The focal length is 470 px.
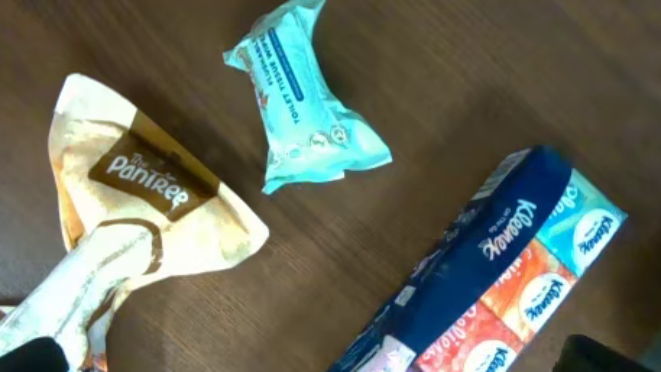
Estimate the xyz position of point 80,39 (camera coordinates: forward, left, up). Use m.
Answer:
(0.318, 0.170, 0.099)

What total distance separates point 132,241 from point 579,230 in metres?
0.268

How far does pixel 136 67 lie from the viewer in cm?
32.1

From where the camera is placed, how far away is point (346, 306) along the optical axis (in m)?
0.321

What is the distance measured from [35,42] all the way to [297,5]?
0.179 m

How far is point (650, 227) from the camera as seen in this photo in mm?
362

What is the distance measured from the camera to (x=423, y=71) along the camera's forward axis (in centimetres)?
35.1

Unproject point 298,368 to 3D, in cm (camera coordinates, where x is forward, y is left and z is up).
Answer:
(31.2, 2.1, -12.2)

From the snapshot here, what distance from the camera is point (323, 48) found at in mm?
342

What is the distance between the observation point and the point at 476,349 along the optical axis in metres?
0.271

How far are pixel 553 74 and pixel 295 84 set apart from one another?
213 mm

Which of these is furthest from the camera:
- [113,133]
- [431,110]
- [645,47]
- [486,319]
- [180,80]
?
[645,47]

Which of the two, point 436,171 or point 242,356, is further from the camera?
point 436,171

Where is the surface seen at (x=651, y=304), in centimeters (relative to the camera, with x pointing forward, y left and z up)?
(35.4, -24.5, -9.1)

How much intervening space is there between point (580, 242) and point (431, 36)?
0.589ft

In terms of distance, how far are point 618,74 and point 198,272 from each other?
13.99 inches

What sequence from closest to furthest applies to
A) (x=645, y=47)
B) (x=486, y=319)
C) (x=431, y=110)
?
(x=486, y=319) → (x=431, y=110) → (x=645, y=47)

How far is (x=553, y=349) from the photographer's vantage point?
339 mm

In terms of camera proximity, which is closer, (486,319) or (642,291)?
(486,319)

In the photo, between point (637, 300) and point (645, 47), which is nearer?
point (637, 300)

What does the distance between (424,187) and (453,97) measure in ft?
0.236

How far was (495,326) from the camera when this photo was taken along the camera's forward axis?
0.902ft

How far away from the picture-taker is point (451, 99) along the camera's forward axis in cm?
35.2
